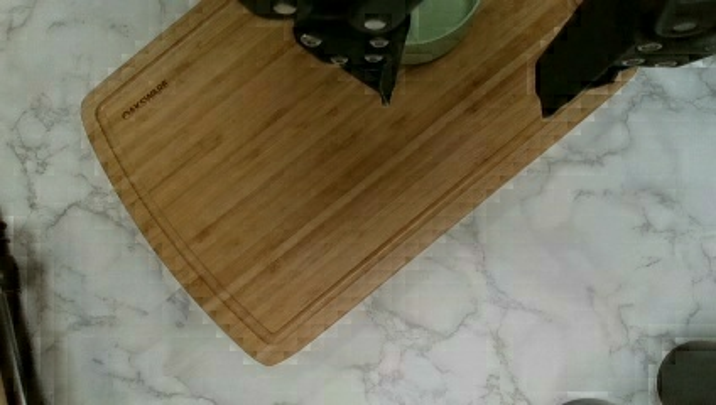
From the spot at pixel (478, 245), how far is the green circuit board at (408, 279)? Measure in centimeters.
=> I can't answer that: there isn't a green circuit board in the photo.
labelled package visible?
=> Nope.
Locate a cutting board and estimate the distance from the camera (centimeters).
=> (313, 184), 43.7 cm
